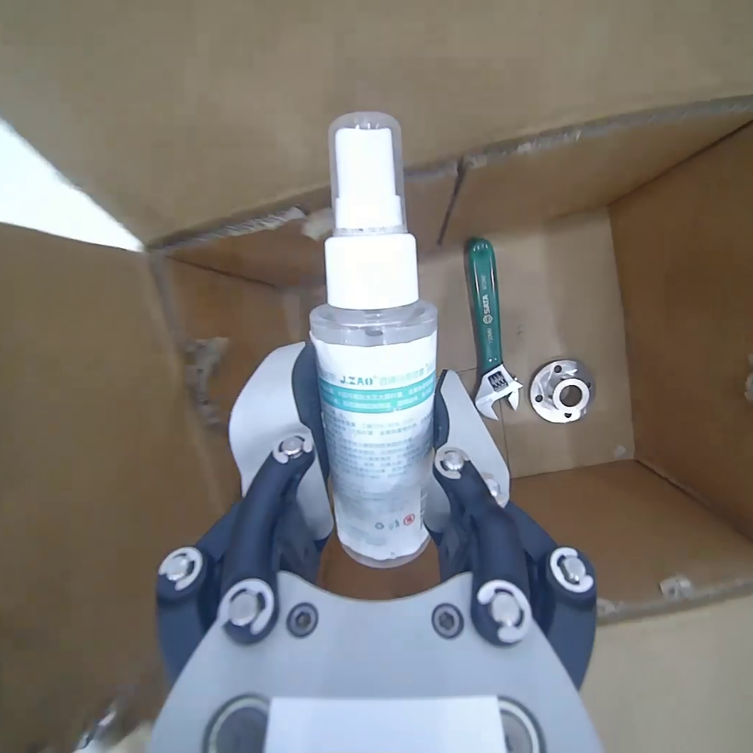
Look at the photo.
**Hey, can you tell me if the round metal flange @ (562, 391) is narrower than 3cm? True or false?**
False

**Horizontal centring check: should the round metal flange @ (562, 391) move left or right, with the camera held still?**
Left

